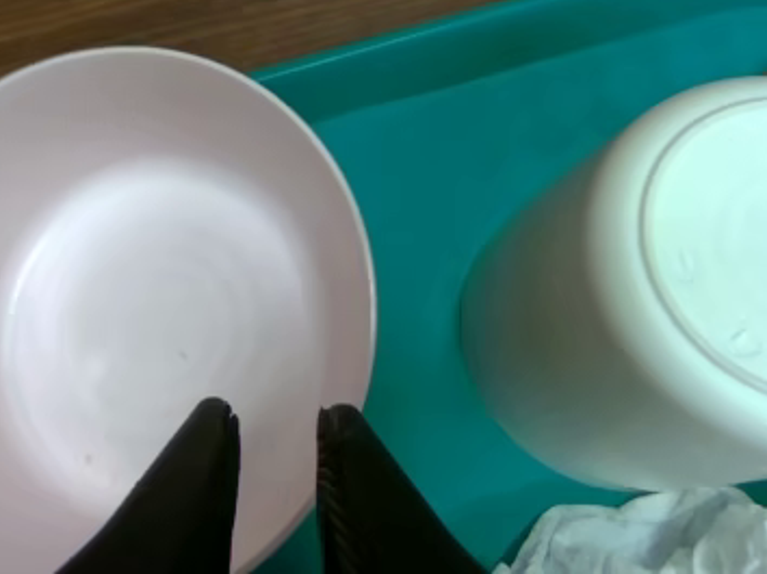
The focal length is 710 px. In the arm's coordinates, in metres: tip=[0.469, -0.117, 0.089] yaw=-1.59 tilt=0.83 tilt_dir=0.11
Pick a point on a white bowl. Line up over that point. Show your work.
White bowl: pixel (111, 269)
Spot straight below the gripper: (313, 443)
Offset right in the picture ≈ -0.055 m
Offset up in the picture ≈ 0.043 m
Picture right, in the arm's axes = (cos(yaw), sin(yaw)) = (cos(-1.59), sin(-1.59)) = (-0.019, -1.000)
Picture up, in the arm's axes = (-sin(yaw), cos(yaw)) = (1.000, -0.019)
Move = offset right × picture right + offset up × picture up = -0.055 × (-0.019, -1.000) + 0.043 × (1.000, -0.019) = (0.044, 0.054) m
Target = tip + move = (0.469, -0.117) + (0.044, 0.054) = (0.513, -0.063) m
Length of the move = √(0.044² + 0.054²) = 0.070 m
Lined up before the move (within 0.02 m)? 0.070 ≥ 0.02, so no
